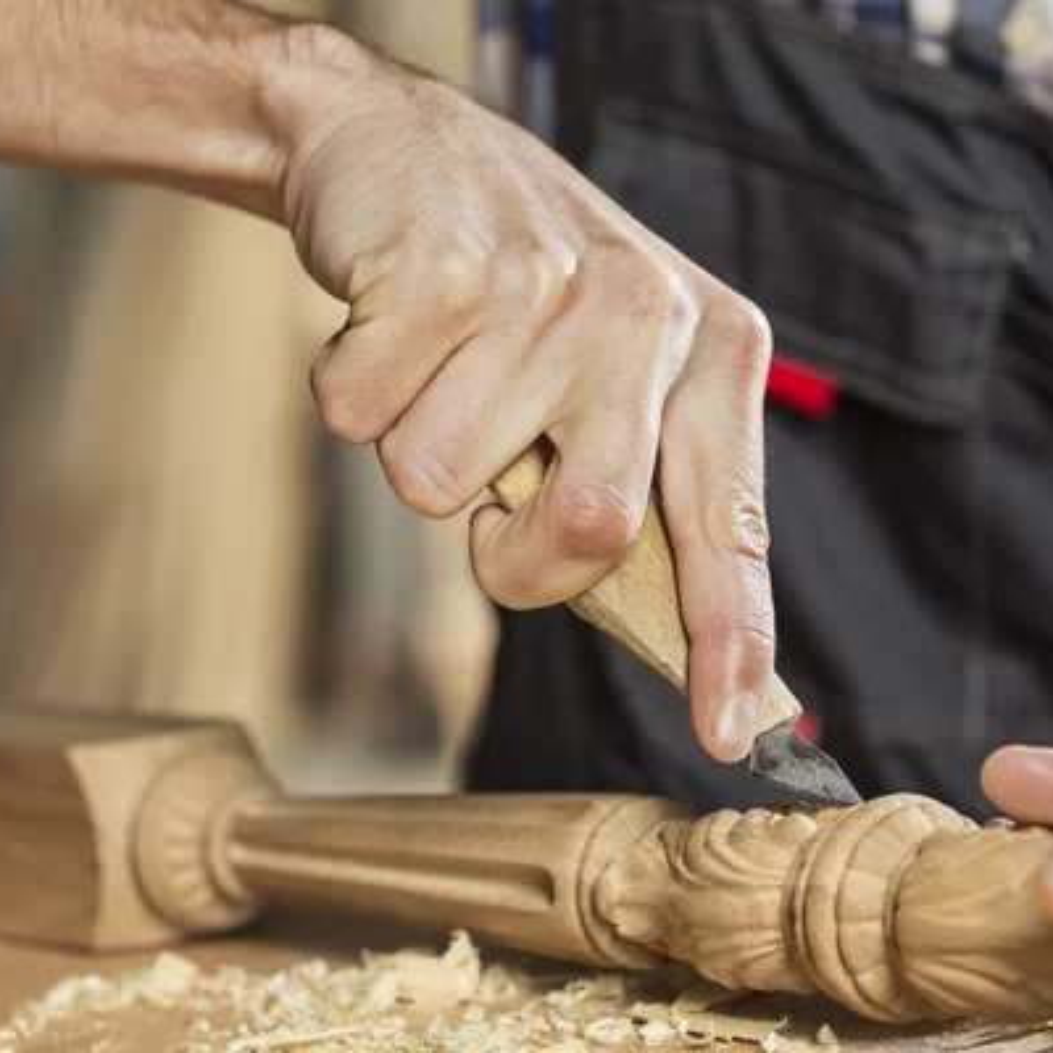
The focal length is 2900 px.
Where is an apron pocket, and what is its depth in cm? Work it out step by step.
Pixel: (827, 267)
Edges: (601, 140), (991, 356)
Size in pixels = √((991 - 601)² + (356 - 140)²) = 446 px
Real size ≈ 12.7 cm
Depth = focal length · real size / size in pixels = 2900 · 12.7 / 446 = 82.6 cm
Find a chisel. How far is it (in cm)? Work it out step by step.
Pixel: (667, 643)
Edges: (514, 464), (838, 804)
Size in pixels = √((838 - 514)² + (804 - 464)²) = 470 px
Real size ≈ 10.1 cm
Depth = focal length · real size / size in pixels = 2900 · 10.1 / 470 = 62.3 cm
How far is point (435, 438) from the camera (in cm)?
62.0
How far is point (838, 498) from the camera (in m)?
0.84
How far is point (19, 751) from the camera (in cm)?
74.5
